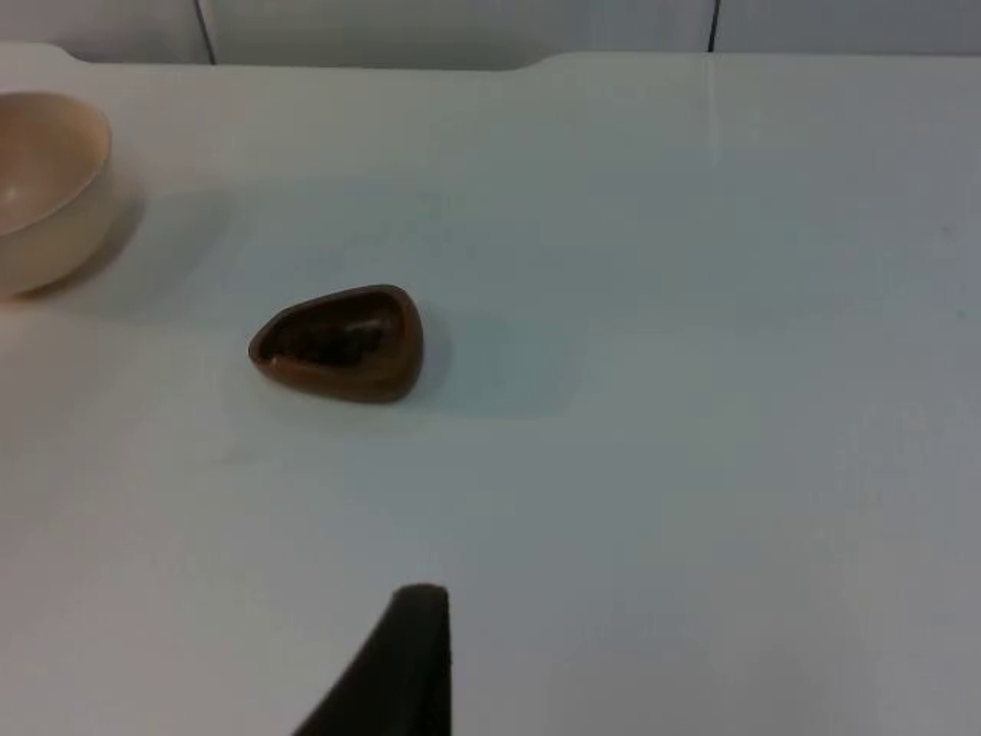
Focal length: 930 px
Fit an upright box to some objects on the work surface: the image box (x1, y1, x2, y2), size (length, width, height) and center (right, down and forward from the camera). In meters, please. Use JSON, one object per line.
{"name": "brown wooden bowl", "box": [248, 285, 423, 402], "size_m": [0.091, 0.059, 0.036], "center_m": [-0.081, -0.011, 0.513]}

